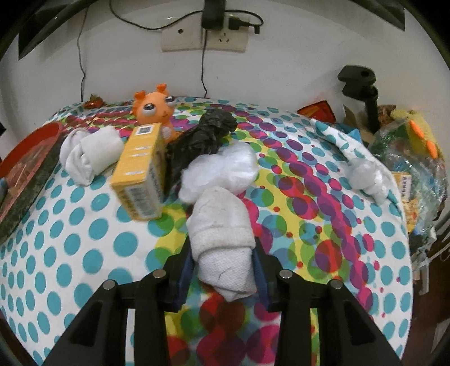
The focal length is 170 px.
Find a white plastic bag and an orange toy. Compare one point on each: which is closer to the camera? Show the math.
White plastic bag: pixel (222, 169), depth ~ 13.8 cm
Orange toy: pixel (155, 108), depth ~ 17.1 cm
Comparison: 13.8 < 17.1
Answer: white plastic bag
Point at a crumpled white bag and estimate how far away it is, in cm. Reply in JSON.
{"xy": [366, 177], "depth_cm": 16.5}
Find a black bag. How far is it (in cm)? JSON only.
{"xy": [202, 138], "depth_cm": 16.9}
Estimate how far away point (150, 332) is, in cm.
4.3
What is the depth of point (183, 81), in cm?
30.8
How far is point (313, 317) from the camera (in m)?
0.096
